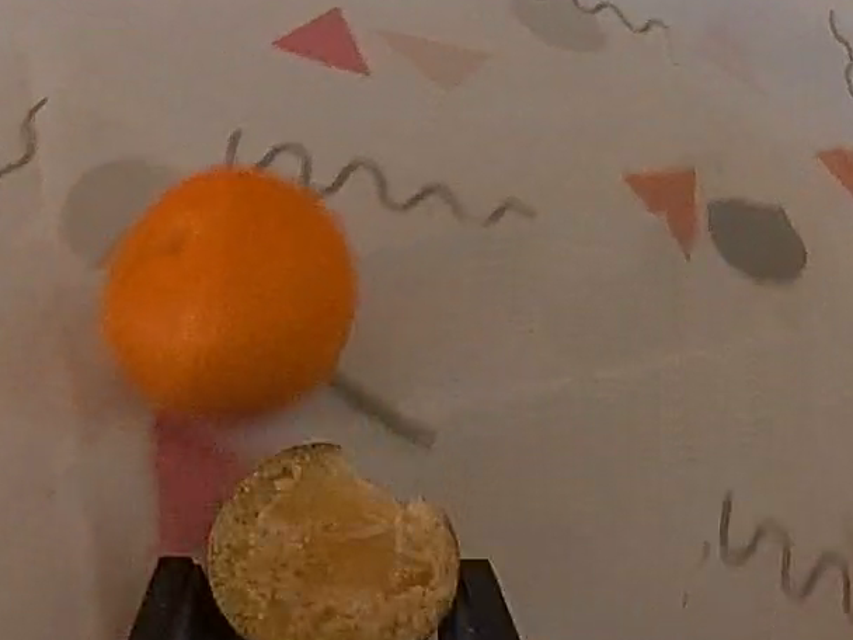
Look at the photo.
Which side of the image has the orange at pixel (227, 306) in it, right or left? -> left
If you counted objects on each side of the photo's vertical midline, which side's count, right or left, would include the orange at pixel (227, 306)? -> left
